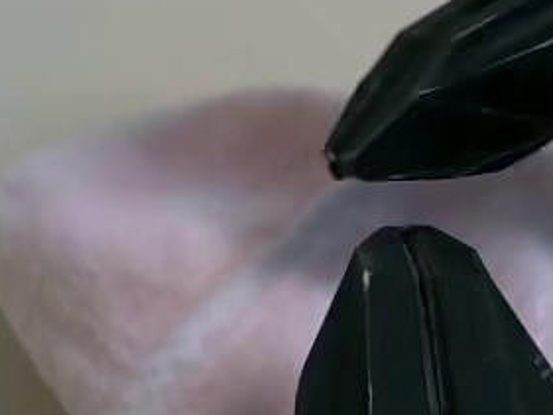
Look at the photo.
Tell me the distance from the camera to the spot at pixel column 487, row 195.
17.9cm
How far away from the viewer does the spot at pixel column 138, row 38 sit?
30.1cm
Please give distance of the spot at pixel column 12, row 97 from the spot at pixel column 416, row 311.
22.3cm
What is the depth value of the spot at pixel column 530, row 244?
17.1cm
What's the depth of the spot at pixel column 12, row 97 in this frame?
28.0cm
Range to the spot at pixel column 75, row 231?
20.0cm
